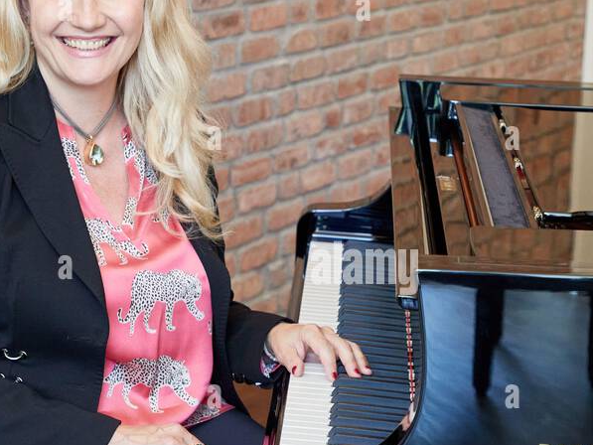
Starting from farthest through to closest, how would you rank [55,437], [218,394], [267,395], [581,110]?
1. [267,395]
2. [581,110]
3. [218,394]
4. [55,437]

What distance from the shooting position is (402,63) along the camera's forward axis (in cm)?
457

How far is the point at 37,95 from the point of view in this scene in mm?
1924

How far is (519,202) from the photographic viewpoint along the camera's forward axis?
75.2 inches

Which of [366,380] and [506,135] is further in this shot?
[506,135]

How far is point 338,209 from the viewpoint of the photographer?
7.77ft

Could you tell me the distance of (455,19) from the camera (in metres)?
4.88

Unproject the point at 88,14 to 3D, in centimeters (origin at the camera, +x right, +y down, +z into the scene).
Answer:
(-28, -28, 189)

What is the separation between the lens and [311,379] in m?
1.90

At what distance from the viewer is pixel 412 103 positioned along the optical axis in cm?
242

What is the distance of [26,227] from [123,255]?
144mm

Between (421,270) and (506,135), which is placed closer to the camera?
(421,270)

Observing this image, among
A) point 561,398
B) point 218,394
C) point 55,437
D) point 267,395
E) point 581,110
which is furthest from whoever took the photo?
point 267,395

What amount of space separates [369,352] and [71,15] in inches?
24.2

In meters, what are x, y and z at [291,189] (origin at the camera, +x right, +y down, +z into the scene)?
(-0.01, -0.10, 4.08)

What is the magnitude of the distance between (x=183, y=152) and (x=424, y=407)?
2.31ft

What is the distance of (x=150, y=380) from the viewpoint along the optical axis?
1953mm

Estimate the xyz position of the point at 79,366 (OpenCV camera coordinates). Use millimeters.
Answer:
(-290, 193, 1868)

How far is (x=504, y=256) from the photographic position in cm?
151

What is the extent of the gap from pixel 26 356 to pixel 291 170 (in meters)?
2.26

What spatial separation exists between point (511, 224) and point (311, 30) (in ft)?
7.76

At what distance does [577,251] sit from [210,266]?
25.7 inches

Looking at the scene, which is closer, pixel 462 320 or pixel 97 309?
pixel 462 320
